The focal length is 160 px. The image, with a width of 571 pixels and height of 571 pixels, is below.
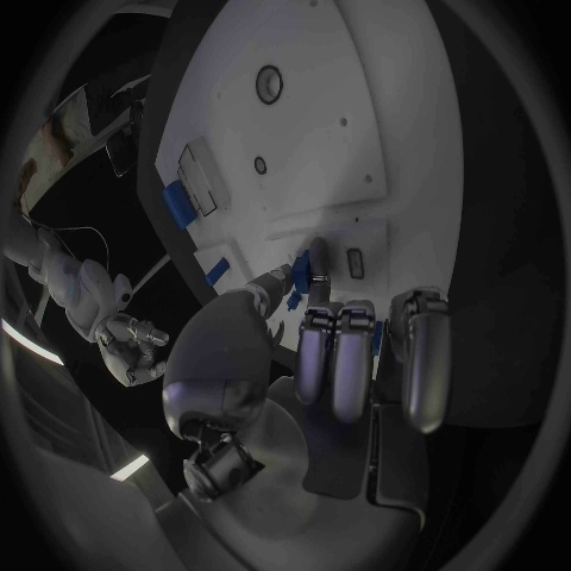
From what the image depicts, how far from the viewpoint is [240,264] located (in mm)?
217

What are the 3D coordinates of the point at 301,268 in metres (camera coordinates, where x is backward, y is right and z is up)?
(-0.122, 0.010, 0.010)

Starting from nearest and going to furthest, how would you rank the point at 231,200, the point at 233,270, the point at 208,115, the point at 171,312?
the point at 208,115
the point at 231,200
the point at 233,270
the point at 171,312

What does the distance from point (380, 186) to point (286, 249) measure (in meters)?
0.095

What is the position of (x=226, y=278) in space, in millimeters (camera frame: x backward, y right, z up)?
(-261, -105, 8)

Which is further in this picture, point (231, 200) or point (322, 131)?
point (231, 200)

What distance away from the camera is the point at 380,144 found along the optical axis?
6.7cm

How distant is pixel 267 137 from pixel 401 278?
0.134m

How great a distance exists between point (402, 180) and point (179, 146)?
10.03 inches

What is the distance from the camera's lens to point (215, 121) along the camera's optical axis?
0.368ft

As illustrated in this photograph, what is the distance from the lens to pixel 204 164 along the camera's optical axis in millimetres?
137

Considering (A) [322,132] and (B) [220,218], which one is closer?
(A) [322,132]

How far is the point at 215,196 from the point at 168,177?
0.541ft

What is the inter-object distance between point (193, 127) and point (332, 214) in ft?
0.573

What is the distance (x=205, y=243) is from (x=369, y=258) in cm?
26.3

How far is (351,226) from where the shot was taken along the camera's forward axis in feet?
0.354

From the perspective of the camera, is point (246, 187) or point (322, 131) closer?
point (322, 131)

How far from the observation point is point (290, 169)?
105 mm

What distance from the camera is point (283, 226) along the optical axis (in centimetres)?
14.9

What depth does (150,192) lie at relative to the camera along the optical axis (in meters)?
0.319

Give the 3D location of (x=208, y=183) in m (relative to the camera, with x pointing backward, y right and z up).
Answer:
(-0.145, -0.084, 0.085)

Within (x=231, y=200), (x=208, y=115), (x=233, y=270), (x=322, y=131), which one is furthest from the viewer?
(x=233, y=270)

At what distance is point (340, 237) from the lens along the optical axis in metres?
0.114
